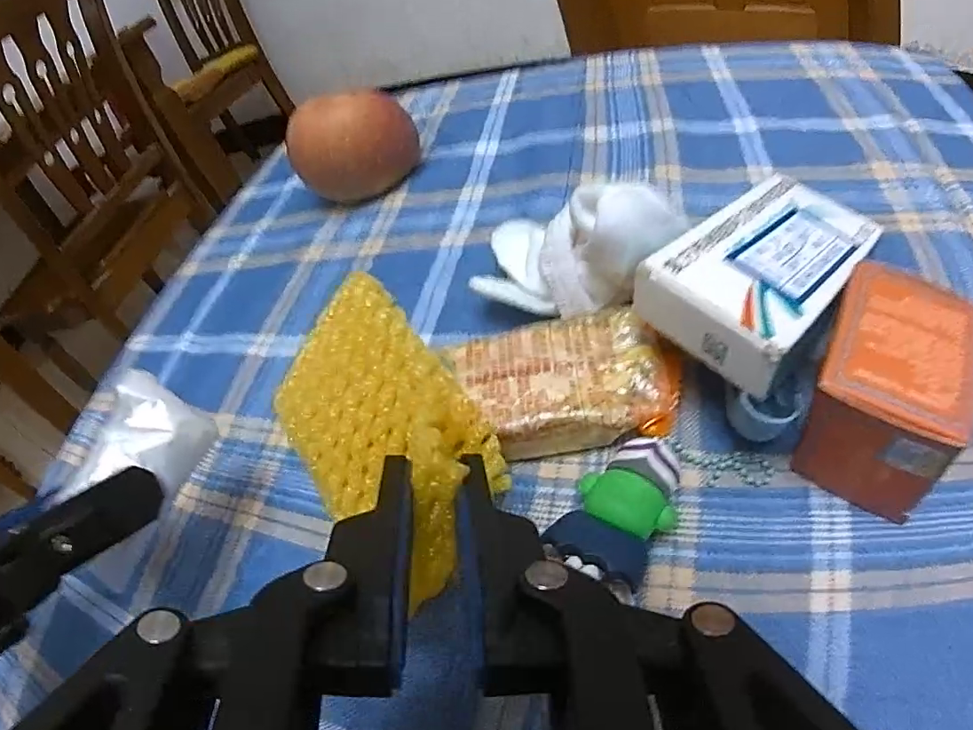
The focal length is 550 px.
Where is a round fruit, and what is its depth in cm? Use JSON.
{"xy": [353, 141], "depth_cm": 28.6}
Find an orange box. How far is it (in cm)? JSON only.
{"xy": [888, 384], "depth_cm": 9.4}
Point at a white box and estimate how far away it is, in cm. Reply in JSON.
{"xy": [755, 269], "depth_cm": 13.2}
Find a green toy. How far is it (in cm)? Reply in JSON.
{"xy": [632, 498], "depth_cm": 12.8}
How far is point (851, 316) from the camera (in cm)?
10.9
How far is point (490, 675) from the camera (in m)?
0.063
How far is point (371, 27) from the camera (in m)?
1.520
